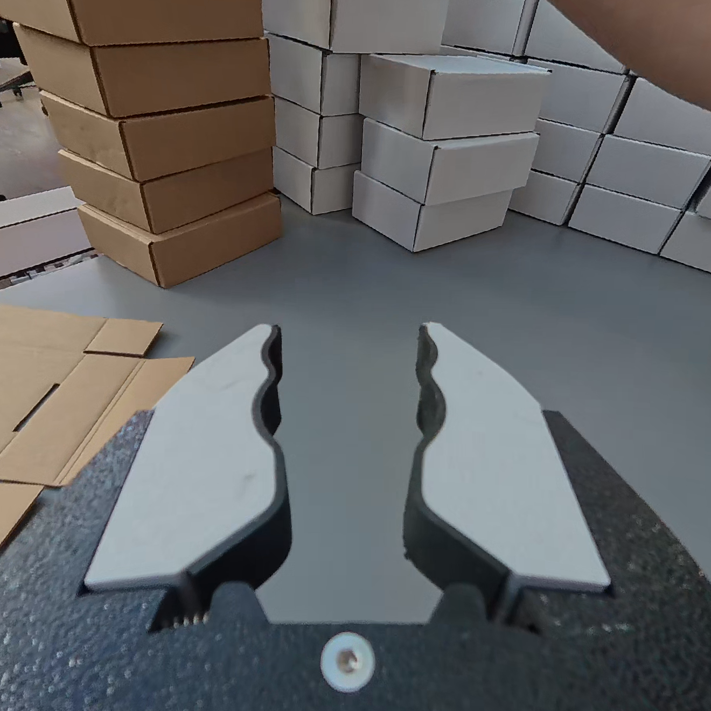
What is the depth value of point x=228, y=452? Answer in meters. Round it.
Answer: 0.08 m
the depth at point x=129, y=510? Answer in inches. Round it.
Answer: 3 in
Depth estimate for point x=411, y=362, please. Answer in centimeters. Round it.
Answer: 33 cm
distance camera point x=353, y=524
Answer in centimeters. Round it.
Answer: 23 cm
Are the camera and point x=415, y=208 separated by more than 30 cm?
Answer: yes
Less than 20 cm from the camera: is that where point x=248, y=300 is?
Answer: no
